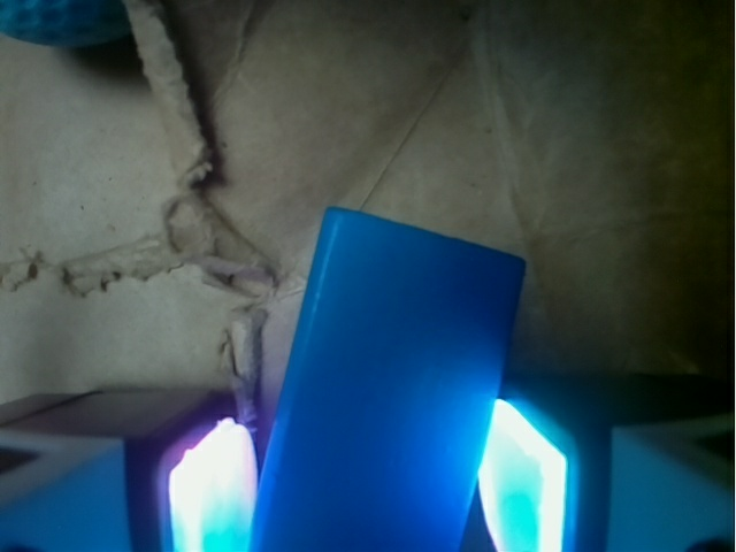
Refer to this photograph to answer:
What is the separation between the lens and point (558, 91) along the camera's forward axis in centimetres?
8.3

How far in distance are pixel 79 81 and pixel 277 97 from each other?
0.043 metres

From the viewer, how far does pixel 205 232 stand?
0.248 ft

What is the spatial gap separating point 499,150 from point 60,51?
9.7 centimetres

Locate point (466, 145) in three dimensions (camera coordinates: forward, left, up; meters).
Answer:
(0.082, -0.026, 0.030)

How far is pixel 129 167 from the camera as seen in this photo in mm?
77

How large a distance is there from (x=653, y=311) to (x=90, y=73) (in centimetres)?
13.4

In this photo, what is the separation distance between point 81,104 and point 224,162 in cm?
3.4

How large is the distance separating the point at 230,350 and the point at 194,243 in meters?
0.022

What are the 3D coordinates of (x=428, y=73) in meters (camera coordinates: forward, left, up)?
(0.082, -0.018, 0.046)

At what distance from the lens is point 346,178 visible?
0.080m

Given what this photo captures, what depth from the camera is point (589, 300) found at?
81mm

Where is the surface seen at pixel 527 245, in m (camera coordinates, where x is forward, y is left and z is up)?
(0.081, -0.039, 0.008)

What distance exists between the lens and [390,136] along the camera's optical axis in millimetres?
81

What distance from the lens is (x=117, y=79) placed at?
3.01 inches

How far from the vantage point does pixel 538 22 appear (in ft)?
0.267

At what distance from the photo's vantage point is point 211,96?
0.252 ft

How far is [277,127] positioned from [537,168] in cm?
5.7
